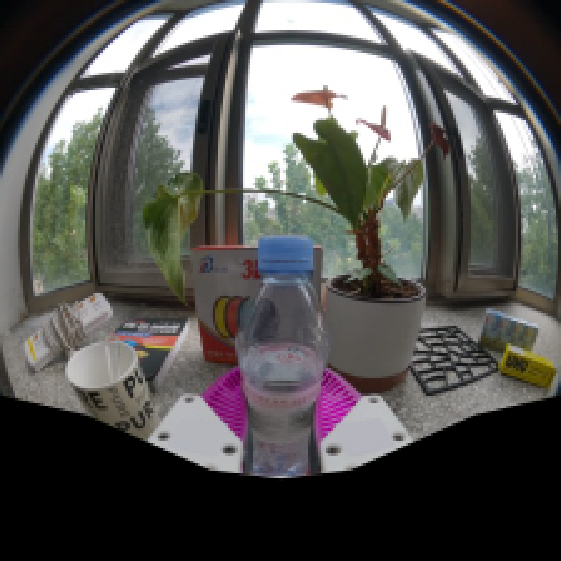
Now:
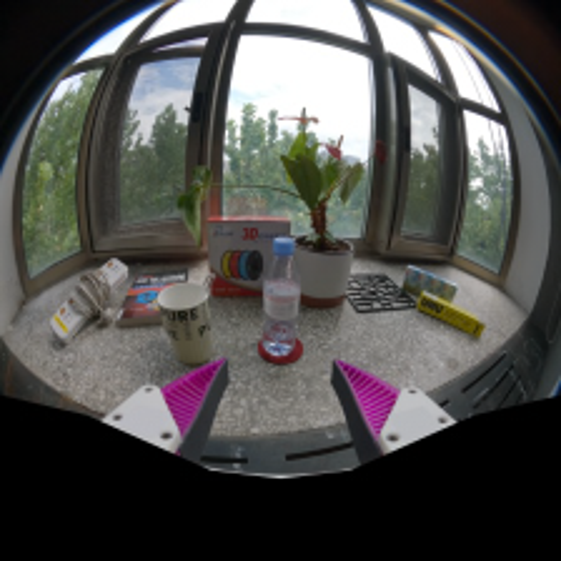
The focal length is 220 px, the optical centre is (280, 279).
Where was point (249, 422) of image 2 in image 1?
out of view
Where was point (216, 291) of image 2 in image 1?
[209, 355]
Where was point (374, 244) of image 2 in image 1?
[438, 284]
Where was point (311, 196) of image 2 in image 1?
[352, 201]
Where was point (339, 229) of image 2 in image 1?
[394, 268]
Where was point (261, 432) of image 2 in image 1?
out of view
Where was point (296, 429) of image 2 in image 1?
out of view
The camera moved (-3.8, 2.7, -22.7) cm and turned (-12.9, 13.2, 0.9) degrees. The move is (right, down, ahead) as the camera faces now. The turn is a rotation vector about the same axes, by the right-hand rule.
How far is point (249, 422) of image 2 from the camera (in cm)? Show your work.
In image 1: out of view, so can't triangulate
Estimated depth ≈ 26.9 cm
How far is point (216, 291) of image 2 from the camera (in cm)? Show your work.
In image 1: (209, 355)
Lens distortion: too large to triangulate
Estimated depth ≈ 58.7 cm
